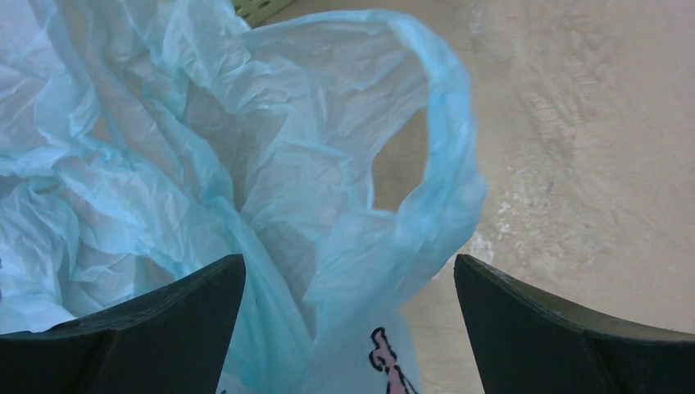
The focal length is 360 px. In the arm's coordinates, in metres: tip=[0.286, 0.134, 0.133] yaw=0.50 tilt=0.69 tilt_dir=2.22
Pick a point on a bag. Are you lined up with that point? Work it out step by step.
Bag: at (228, 133)
Going straight down, the gripper lands at: (371, 214)
Gap right in the image ~ -0.078 m
Gap up in the image ~ 0.057 m
Image right, in the arm's axes = (cos(yaw), sin(yaw)) = (cos(0.50), sin(0.50)) = (0.878, 0.479)
Image up, in the arm's axes = (-sin(yaw), cos(yaw)) = (-0.479, 0.878)
Move = gap right * image right + gap up * image up = -0.078 * (0.878, 0.479) + 0.057 * (-0.479, 0.878) = (-0.096, 0.013) m
Goal = tip + move = (0.286, 0.134) + (-0.096, 0.013) = (0.190, 0.147) m
Distance to move = sqrt((-0.096)**2 + 0.013**2) = 0.097 m
Lined up (within 0.02 m)? 0.097 >= 0.02, so no
